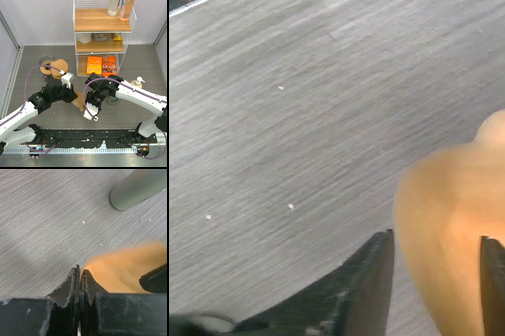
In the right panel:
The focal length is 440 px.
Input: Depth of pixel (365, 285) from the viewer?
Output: 9.6 cm or so.
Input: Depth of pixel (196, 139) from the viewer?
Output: 28.2 cm or so.
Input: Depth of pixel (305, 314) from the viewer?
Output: 8.1 cm or so.
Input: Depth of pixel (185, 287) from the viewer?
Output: 31.5 cm or so.
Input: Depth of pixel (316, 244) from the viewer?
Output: 32.1 cm or so.
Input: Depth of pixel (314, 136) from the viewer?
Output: 29.4 cm or so.
